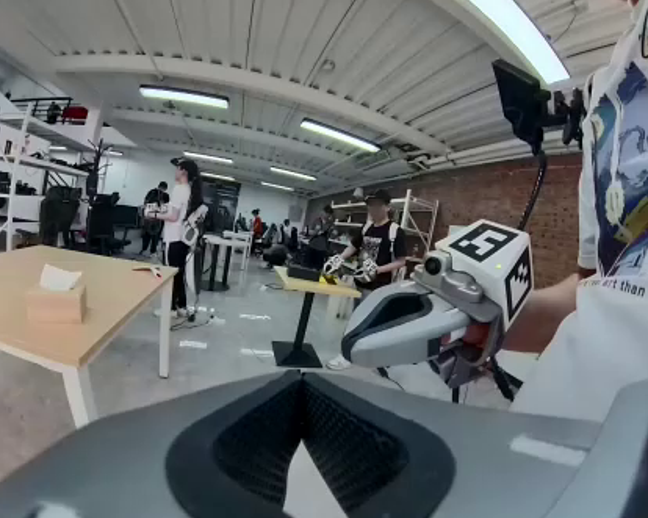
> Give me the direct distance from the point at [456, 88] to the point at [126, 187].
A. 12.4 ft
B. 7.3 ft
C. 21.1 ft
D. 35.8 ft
C
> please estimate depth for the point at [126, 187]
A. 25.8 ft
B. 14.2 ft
B
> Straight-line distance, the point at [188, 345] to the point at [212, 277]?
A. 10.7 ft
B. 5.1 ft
B
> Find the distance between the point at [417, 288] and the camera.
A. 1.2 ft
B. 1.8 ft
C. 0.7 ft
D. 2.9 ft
C
